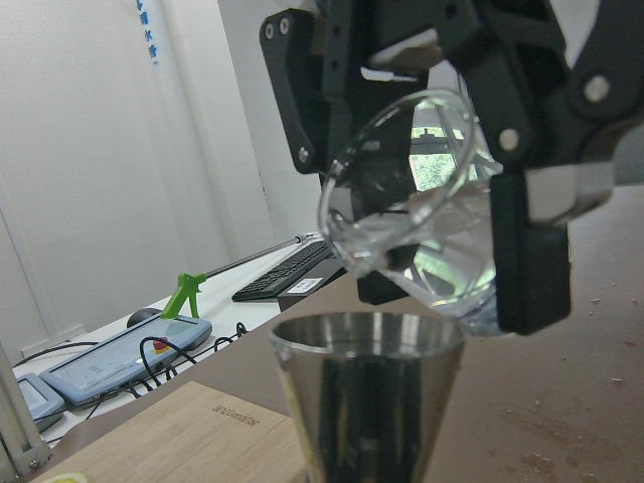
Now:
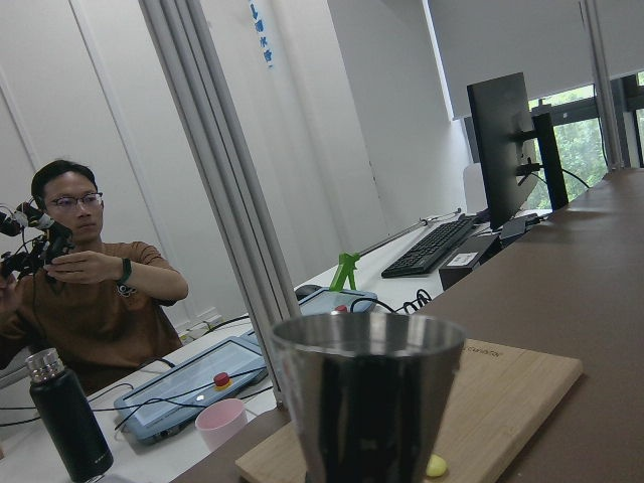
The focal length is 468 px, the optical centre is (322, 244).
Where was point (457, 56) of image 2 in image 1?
hidden
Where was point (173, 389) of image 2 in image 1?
out of view
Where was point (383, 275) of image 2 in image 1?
[234, 298]
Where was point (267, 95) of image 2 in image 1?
[154, 93]
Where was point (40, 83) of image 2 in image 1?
out of view
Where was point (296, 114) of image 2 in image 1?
[184, 116]
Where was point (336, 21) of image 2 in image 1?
[226, 22]
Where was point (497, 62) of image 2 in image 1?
hidden
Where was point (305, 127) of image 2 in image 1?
[193, 131]
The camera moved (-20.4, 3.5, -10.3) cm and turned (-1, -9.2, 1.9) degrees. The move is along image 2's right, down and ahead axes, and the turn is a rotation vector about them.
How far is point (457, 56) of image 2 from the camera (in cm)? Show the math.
Match in image 1: hidden, so can't triangulate
Depth by eye ≈ 279.9 cm
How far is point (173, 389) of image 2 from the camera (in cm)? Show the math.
Match in image 1: out of view, so can't triangulate
Depth by eye ≈ 94.9 cm
